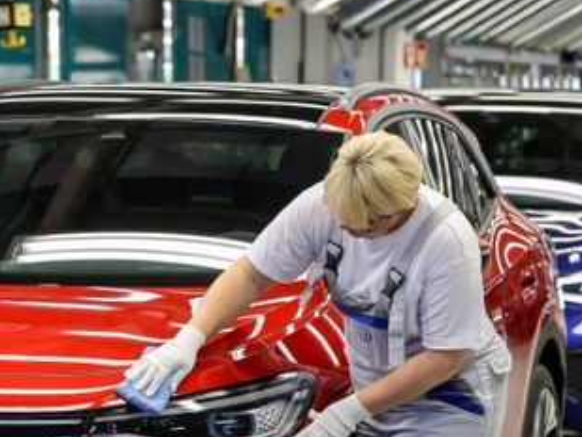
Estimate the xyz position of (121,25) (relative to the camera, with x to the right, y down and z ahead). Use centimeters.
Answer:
(-111, -126, 1560)

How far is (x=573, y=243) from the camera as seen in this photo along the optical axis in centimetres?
959

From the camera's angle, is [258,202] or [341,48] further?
[341,48]

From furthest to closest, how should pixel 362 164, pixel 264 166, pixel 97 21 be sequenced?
pixel 97 21 > pixel 264 166 > pixel 362 164

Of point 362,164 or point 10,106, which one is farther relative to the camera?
point 10,106

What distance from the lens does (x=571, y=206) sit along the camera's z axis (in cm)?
1000

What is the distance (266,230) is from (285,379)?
0.36m

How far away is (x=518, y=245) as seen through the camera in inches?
282

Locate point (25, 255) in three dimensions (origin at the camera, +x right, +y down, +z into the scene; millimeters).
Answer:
(-656, 90, 5867)

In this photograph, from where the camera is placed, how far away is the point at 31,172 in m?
6.16

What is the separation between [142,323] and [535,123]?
5.32m

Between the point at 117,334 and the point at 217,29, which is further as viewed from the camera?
the point at 217,29

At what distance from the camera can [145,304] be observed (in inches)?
214

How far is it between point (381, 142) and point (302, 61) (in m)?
14.0

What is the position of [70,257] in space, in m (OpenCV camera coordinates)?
(-0.54, 0.09, 5.82)

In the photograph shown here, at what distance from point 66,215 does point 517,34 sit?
2044cm

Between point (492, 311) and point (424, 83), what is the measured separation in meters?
17.0

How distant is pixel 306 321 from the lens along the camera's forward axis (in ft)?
17.7

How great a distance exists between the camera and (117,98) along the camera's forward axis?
21.1 ft

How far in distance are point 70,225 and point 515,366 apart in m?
1.51

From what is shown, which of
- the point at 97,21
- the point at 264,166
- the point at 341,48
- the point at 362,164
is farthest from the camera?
the point at 341,48

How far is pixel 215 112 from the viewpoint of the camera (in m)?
6.28

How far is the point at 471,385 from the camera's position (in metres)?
5.29
